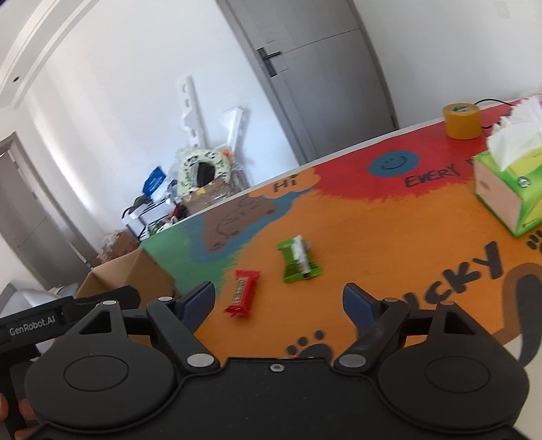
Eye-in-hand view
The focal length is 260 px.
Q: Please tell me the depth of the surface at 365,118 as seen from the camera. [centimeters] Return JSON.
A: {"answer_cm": 174.2}
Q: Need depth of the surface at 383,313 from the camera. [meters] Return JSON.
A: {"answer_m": 0.081}
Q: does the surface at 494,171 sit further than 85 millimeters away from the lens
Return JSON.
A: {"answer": true}
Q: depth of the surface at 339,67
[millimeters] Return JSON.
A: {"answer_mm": 1542}
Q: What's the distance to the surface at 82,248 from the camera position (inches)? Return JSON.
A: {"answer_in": 91.0}
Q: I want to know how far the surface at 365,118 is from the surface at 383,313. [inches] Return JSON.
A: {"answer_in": 77.1}
